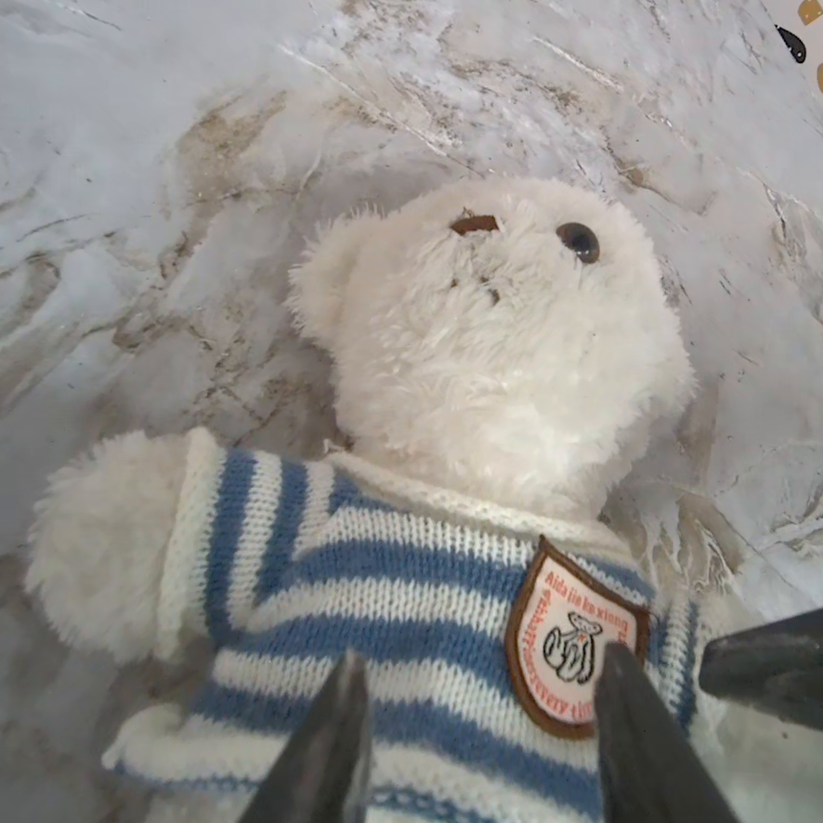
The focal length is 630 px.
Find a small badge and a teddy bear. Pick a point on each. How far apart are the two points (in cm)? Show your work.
Small badge: pixel (566, 619), depth ≈ 14.4 cm
Teddy bear: pixel (430, 549), depth ≈ 14.9 cm
Gap in the image plane ≈ 3.4 cm
Depth gap = 14.9 − 14.4 = 0.5 cm
Total distance = √(gap in the image plane² + depth gap²) = √(3.4² + 0.5²) = 3.4 cm
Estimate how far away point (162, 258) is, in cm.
22.4
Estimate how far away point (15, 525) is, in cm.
17.9
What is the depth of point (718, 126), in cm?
44.3
